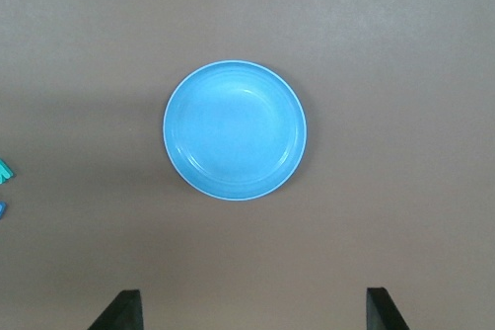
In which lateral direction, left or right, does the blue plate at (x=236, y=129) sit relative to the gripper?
left
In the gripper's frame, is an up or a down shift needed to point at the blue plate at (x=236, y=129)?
up
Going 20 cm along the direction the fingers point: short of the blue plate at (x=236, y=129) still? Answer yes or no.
yes
